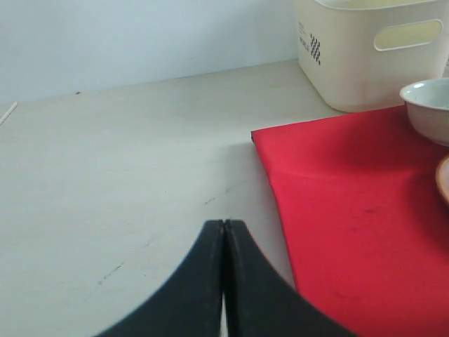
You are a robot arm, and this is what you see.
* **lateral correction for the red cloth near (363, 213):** right
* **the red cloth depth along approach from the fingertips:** 18 cm
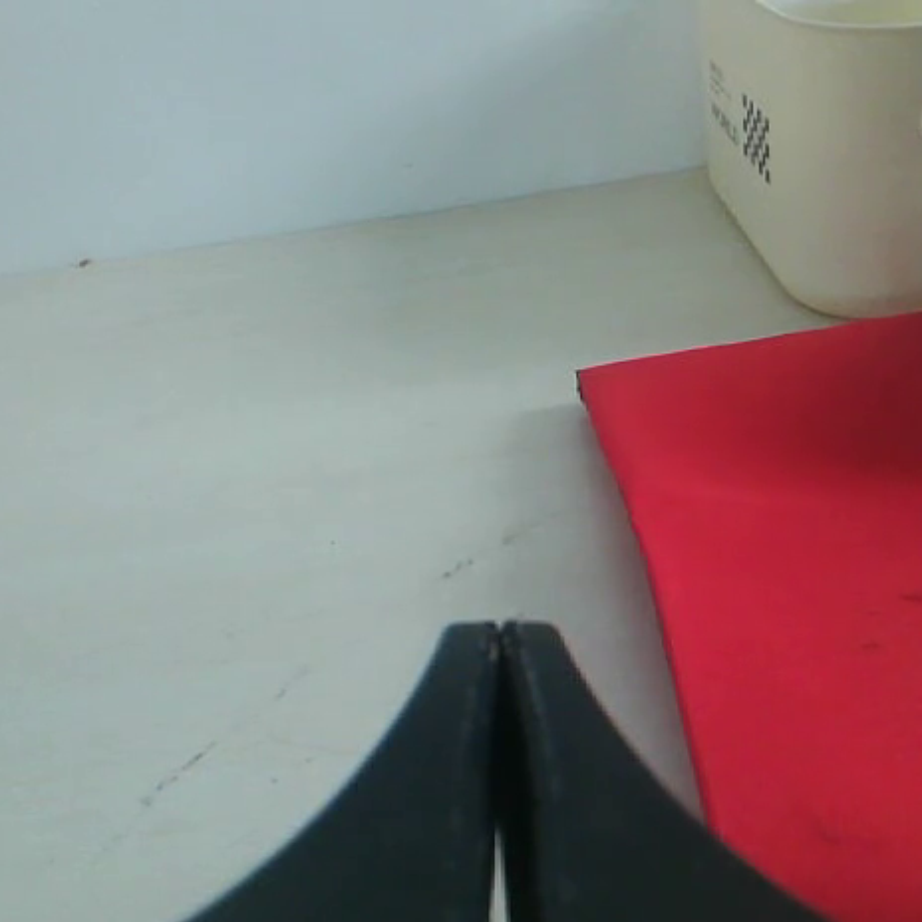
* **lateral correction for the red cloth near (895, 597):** right
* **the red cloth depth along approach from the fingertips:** 18 cm
